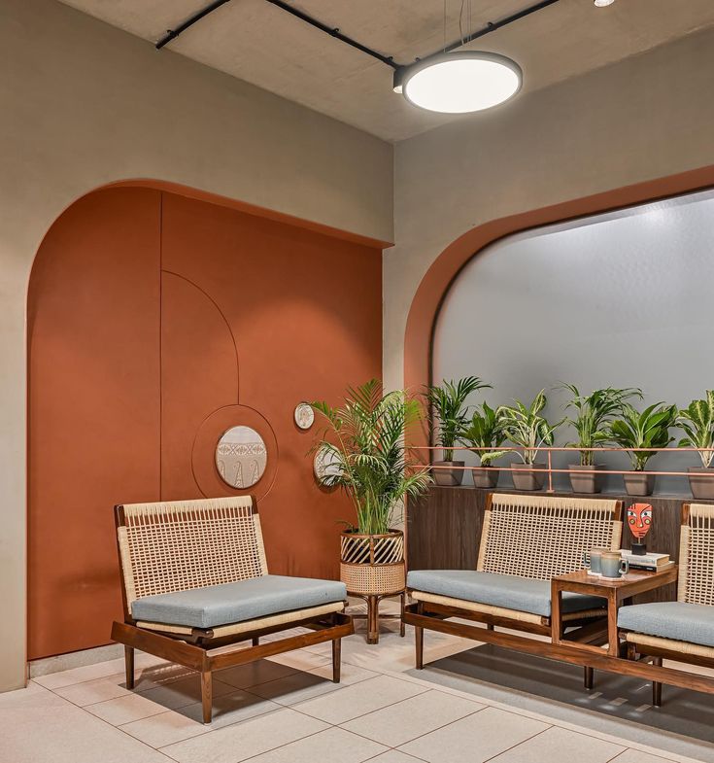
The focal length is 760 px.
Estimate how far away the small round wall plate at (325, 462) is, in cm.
554.3
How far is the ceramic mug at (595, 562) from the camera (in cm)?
356.1
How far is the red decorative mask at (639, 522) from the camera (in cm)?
382.0
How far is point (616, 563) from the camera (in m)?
3.480
